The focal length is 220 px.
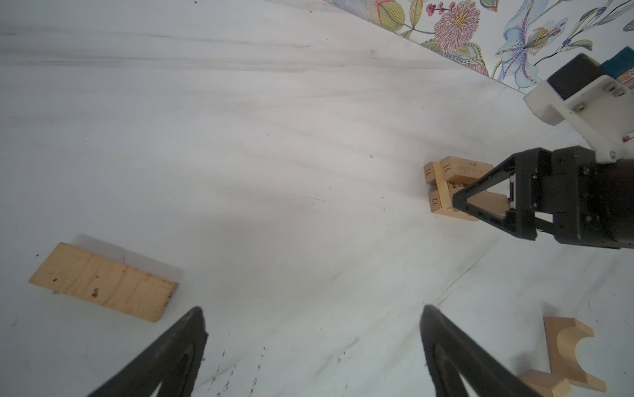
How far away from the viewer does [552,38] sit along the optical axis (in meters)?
0.478

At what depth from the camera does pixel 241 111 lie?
246mm

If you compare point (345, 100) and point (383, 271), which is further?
point (345, 100)

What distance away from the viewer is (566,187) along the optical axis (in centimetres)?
16.2

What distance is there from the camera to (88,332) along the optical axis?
14.4 cm

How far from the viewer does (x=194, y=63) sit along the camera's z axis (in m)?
0.249

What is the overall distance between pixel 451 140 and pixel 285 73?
276mm

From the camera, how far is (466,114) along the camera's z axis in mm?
402

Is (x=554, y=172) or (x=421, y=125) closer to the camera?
(x=554, y=172)

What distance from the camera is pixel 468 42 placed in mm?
486

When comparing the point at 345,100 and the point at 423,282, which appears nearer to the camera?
the point at 423,282

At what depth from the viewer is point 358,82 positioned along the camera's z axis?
33.3cm

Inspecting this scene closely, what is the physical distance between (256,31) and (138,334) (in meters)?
0.333

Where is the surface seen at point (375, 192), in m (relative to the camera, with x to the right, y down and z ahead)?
(0.074, -0.001, 0.266)

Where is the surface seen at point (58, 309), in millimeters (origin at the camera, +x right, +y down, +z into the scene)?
(-165, 71, 144)

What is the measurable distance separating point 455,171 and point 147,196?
31.3cm

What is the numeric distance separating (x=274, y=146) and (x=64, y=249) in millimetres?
175

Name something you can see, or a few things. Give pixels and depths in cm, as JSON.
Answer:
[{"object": "flat block", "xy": [102, 281], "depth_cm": 14.5}, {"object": "tower", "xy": [446, 179], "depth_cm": 26.9}]
